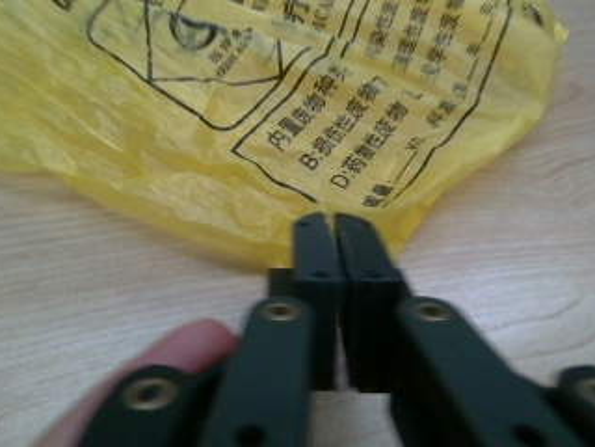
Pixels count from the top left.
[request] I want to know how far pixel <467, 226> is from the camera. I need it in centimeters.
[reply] 14.0
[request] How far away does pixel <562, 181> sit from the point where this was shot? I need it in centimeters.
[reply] 15.6
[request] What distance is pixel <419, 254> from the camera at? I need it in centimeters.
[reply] 13.2
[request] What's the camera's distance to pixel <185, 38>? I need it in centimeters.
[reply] 15.5
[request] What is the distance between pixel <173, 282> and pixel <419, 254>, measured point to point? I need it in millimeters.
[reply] 78
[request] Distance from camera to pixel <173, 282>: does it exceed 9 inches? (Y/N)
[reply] N
